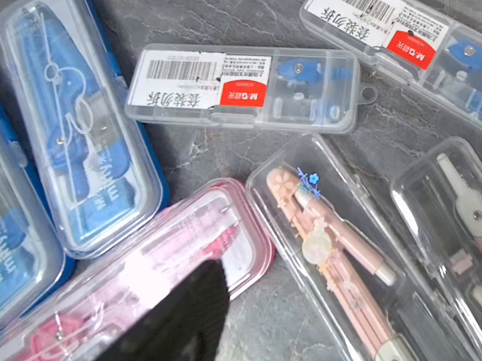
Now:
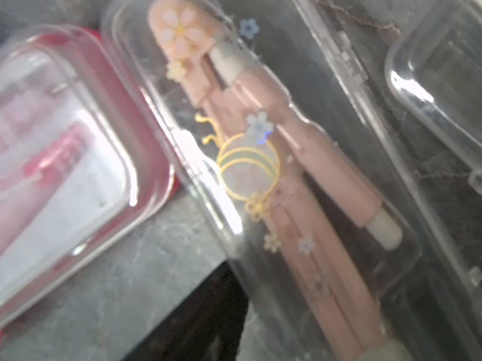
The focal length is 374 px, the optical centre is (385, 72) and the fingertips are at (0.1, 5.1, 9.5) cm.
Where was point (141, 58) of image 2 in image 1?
[262, 195]
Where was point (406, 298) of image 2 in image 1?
[399, 313]
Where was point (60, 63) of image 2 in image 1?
[225, 197]
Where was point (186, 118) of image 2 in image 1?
[285, 226]
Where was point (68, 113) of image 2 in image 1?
[227, 221]
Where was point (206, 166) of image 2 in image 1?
[294, 248]
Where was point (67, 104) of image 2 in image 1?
[227, 217]
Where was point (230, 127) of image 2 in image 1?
[306, 228]
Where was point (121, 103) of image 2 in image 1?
[250, 217]
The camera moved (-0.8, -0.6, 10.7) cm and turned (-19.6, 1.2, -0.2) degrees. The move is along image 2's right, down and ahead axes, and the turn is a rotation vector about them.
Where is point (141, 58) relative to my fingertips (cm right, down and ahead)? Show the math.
Same point in image 1: (262, 195)
Lens distortion: small
Without the rotation = (262, 195) rotated by (19.6, -1.2, 0.2) degrees = (259, 63)
Shift in x = 259 - 141 = 118 px
Pixels from centre = 259 - 385 = -126 px
Depth = (focal length · move right - pixels from centre · move ahead) / shift = (374 · (-0.8) - (-126) · 10.7) / 118 = (-299.2 - (-1348.2)) / 118 = 1049 / 118 = 8.9 cm
Right of the camera = (x - centre x) · depth / focal length = (141 - 385) · 8.9 / 374 = -5.8 cm
Down from the camera = (y - centre y) · depth / focal length = (58 - 72) · 8.9 / 374 = -0.3 cm
Offset = (right, down, depth) - fingertips = (-5.8, -0.3, 8.9) - (0.1, 5.1, 9.5) = (-5.9, -5.4, -0.6) cm
Between the fingers? no
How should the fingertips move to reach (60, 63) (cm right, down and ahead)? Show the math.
Same point in image 1: (225, 197)
Lens distortion: small
Without the rotation = (225, 197) rotated by (19.6, -1.2, 0.2) degrees = (224, 65)
Shift in x = 224 - 60 = 164 px
Pixels from centre = 224 - 385 = -161 px
Depth = (focal length · move right - pixels from centre · move ahead) / shift = (374 · (-0.8) - (-161) · 10.7) / 164 = (-299.2 - (-1722.7)) / 164 = 1423.5 / 164 = 8.7 cm
Right of the camera = (x - centre x) · depth / focal length = (60 - 385) · 8.7 / 374 = -7.6 cm
Down from the camera = (y - centre y) · depth / focal length = (63 - 72) · 8.7 / 374 = -0.2 cm
Offset = (right, down, depth) - fingertips = (-7.6, -0.2, 8.7) - (0.1, 5.1, 9.5) = (-7.7, -5.3, -0.8) cm
Between the fingers? no
